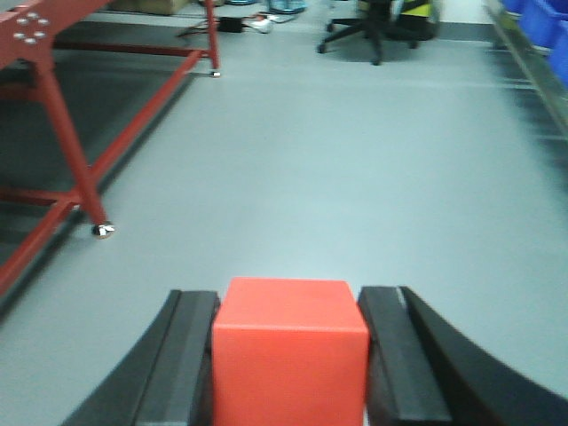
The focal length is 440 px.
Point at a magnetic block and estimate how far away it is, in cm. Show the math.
Location: (290, 356)
Edges: (212, 351), (368, 351)
Size in pixels = 368 - 212 = 156 px
Physical size ~ 3.5 cm
Distance from the camera = focal length * physical size / size in pixels = 440 * 3.5 / 156 = 9.9 cm
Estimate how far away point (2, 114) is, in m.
2.27
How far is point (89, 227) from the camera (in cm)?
163.0
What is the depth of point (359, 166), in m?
1.88
